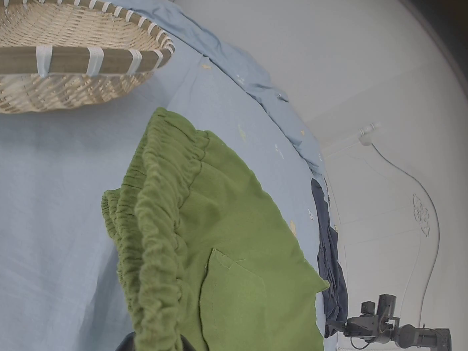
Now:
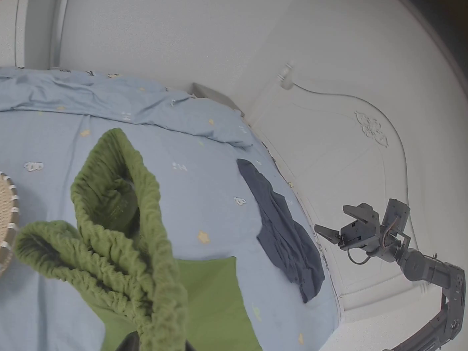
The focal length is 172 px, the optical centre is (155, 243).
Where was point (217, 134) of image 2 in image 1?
[302, 146]
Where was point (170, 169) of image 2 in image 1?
[273, 148]
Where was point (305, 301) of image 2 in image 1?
[325, 336]
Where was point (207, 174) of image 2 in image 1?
[294, 173]
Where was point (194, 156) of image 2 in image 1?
[287, 152]
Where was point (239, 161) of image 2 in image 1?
[313, 181]
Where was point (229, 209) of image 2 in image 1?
[305, 216]
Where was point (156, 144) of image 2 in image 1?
[262, 120]
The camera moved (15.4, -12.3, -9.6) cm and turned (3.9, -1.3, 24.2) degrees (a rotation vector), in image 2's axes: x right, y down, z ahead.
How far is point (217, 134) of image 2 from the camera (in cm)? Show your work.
Match in image 1: (302, 146)
Lens distortion: too large to triangulate
Depth ≈ 65.2 cm
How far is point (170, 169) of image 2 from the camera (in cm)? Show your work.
Match in image 1: (273, 148)
Lens distortion: too large to triangulate
Depth ≈ 48.0 cm
